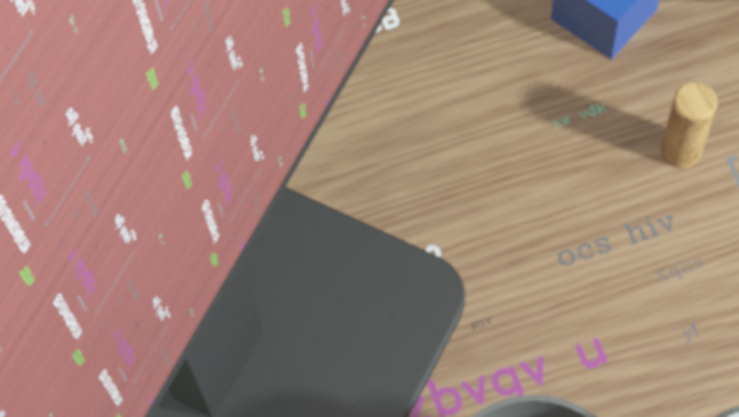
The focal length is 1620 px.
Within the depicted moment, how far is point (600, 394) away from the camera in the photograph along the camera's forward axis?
2.833 feet

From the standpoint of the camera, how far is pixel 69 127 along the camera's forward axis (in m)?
0.513

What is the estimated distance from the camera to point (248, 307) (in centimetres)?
82.8

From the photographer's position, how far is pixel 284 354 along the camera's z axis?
0.869 meters

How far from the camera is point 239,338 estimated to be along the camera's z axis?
0.837 metres

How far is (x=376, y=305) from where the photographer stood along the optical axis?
87.8cm

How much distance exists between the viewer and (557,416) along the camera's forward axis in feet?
2.542

